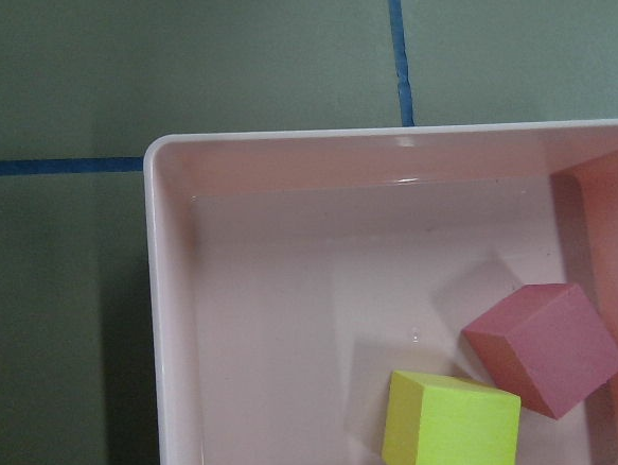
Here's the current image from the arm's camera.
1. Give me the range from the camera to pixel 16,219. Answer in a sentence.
The distance between the camera and pixel 16,219 comes out to 33.0 cm.
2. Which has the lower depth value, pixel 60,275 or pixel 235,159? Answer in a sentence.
For pixel 60,275 versus pixel 235,159, closer to the camera is pixel 235,159.
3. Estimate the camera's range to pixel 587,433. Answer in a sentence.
From where the picture was taken, pixel 587,433 is about 36.2 cm away.
